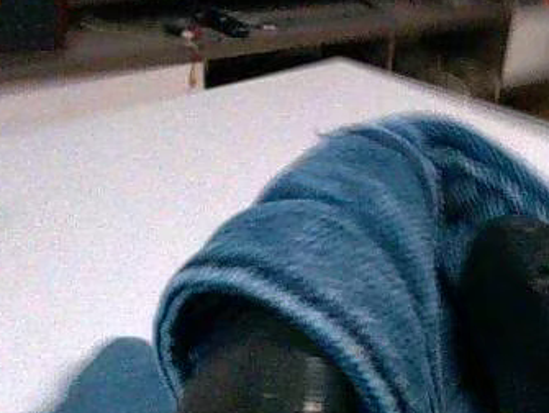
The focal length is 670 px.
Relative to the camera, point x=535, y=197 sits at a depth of 114 millimetres.
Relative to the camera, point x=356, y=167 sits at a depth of 100 millimetres.
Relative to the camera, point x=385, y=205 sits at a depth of 90 millimetres.
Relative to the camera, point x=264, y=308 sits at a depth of 67 millimetres.
